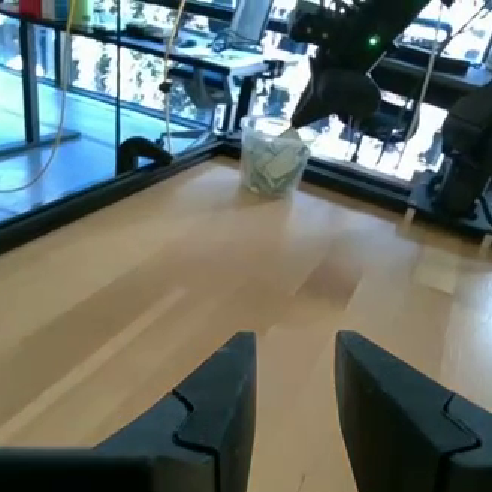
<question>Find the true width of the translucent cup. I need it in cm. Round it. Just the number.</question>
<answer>9</answer>
